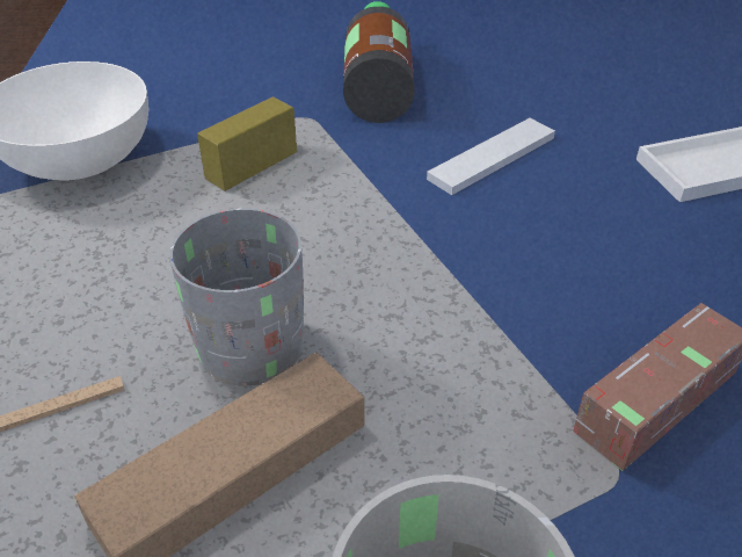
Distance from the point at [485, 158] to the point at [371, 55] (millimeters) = 125 millimeters
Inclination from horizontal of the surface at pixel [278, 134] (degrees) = 90 degrees
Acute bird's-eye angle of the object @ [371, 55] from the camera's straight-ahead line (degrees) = 0 degrees
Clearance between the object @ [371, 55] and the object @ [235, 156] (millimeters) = 59 millimeters
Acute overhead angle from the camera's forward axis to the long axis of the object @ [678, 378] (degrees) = 50 degrees
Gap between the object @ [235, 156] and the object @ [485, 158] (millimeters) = 108 millimeters
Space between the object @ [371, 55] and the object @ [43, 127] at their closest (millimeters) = 155 millimeters
